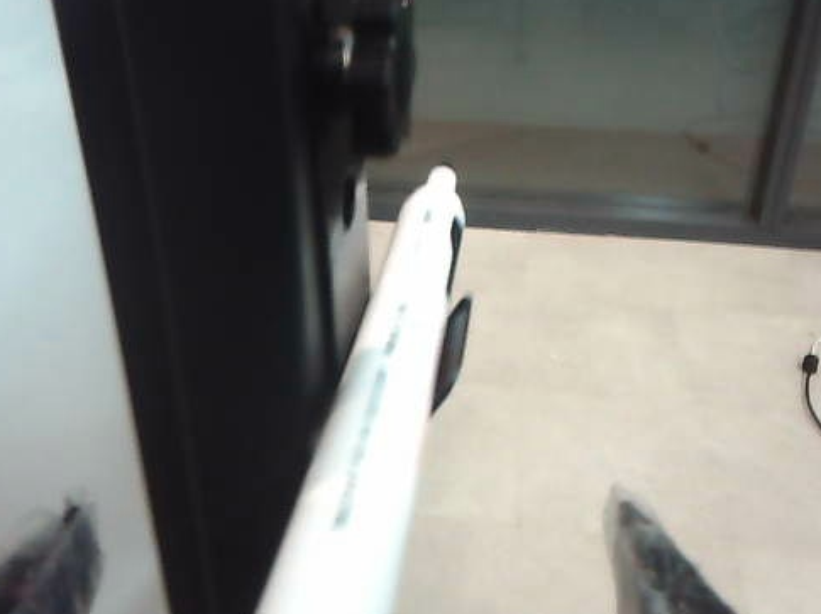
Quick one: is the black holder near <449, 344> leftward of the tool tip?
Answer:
no
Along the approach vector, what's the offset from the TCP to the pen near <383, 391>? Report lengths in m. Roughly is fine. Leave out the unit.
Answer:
0.02
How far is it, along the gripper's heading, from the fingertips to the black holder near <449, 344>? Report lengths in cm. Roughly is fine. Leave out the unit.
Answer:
4
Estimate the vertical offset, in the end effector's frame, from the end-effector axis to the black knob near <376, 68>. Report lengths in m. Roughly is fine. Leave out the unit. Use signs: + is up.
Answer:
0.05
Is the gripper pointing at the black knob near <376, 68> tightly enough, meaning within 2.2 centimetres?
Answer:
no
